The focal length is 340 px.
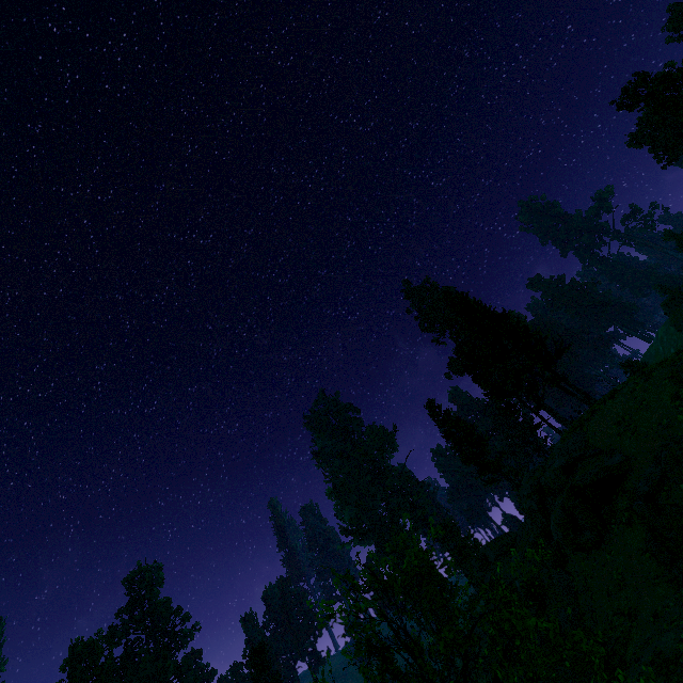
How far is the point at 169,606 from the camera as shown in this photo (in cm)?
7631

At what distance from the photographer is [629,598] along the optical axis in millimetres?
17453

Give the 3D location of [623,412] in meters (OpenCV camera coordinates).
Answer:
(16.74, 4.21, 20.25)

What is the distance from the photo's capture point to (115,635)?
69.7 meters

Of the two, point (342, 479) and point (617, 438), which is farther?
point (342, 479)

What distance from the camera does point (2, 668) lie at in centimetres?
7838

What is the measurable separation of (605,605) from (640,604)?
3830 millimetres

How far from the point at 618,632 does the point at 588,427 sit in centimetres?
1091

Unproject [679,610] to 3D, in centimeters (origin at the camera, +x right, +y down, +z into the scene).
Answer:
(1440, 1148, 1455)

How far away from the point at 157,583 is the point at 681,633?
318ft

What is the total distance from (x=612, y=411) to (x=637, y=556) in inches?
309

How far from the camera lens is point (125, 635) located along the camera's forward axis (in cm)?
7012

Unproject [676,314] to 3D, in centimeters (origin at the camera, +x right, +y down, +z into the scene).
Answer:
(5416, -441, 5528)

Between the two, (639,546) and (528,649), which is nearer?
(639,546)

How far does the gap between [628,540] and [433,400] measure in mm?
27834

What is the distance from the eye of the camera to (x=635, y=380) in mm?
21141

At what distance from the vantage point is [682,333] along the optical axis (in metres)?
55.3

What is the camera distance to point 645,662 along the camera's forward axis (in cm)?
1487

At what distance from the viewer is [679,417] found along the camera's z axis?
17109 mm

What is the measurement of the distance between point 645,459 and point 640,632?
7939 millimetres

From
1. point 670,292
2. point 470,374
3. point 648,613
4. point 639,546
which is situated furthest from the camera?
point 670,292

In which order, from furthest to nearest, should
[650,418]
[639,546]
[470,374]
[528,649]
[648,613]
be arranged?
[470,374] → [528,649] → [650,418] → [639,546] → [648,613]

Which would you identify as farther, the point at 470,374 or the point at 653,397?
the point at 470,374
